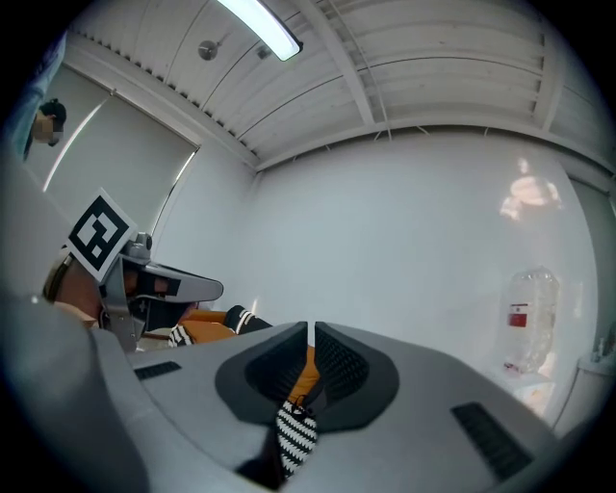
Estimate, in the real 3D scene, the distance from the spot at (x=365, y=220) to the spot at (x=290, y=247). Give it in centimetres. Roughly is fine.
75
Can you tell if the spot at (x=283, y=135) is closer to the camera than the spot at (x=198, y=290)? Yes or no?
No
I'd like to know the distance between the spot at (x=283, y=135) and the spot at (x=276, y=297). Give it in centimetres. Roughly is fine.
211
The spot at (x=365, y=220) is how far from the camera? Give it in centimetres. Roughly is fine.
110
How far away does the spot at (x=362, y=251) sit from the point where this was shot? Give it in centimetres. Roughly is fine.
104
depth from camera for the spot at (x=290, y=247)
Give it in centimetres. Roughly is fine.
143
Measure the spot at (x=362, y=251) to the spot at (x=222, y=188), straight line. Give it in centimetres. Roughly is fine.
215
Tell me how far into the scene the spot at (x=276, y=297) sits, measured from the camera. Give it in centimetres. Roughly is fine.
132
